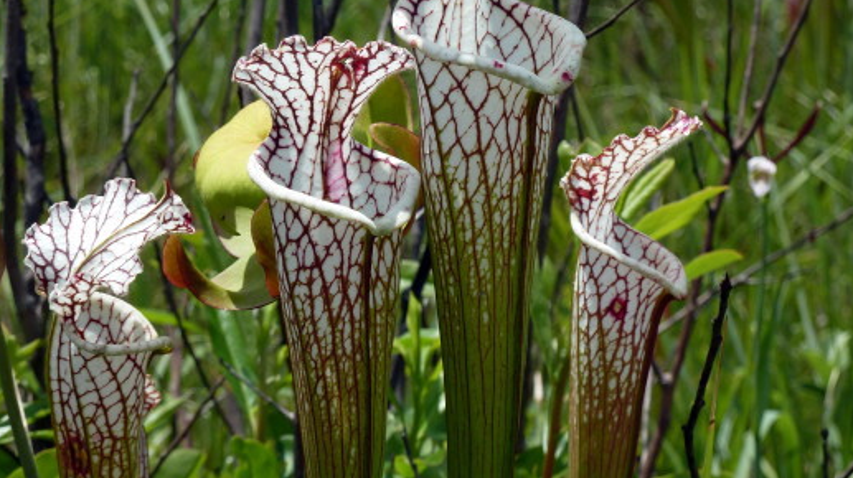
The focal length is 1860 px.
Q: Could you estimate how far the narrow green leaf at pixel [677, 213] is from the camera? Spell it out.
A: six hundred forty-eight millimetres
